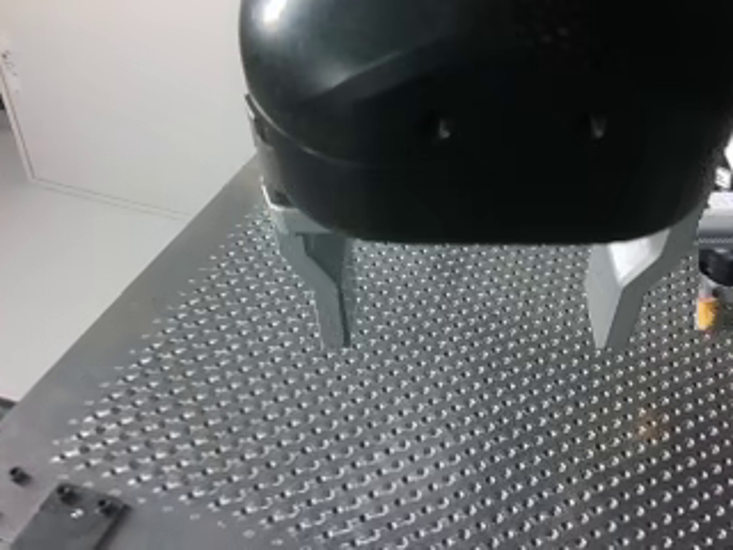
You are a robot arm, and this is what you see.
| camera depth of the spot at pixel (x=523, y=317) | 66 cm |
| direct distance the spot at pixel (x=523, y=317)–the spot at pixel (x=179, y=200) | 140 cm |
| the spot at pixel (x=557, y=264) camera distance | 73 cm |
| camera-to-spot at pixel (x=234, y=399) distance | 57 cm |
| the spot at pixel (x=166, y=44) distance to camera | 162 cm |
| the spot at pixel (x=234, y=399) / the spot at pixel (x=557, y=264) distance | 37 cm |
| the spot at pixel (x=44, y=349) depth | 154 cm |
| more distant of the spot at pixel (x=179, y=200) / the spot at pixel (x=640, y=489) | The spot at pixel (x=179, y=200) |
